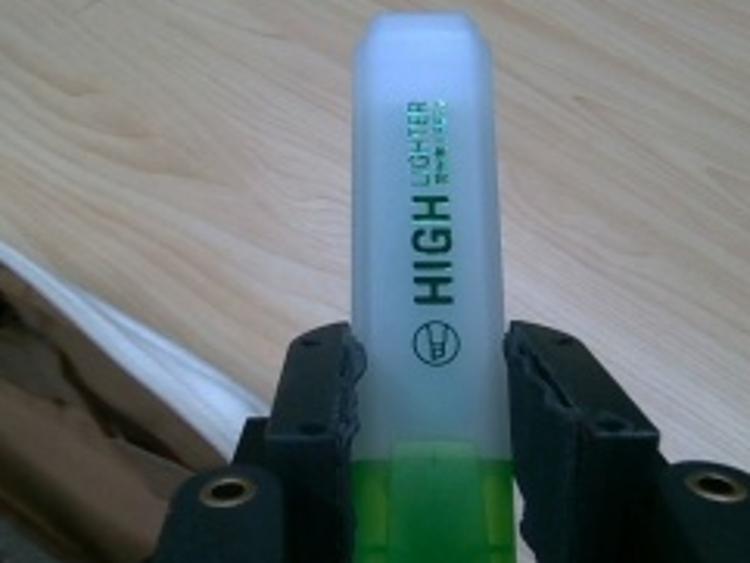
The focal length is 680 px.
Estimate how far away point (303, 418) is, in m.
0.075
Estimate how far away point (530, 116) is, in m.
0.343
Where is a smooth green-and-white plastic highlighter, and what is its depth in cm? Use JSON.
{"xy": [434, 527], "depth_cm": 8.5}
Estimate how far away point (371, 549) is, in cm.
8.5
